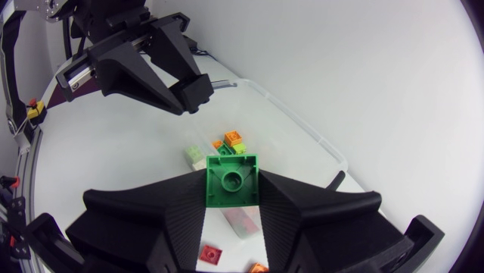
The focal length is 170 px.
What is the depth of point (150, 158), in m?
0.375
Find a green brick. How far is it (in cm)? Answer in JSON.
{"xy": [232, 170], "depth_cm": 10.2}
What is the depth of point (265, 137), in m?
0.373
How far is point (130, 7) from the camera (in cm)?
11.0
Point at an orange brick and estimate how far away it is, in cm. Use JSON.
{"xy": [232, 139], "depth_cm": 41.6}
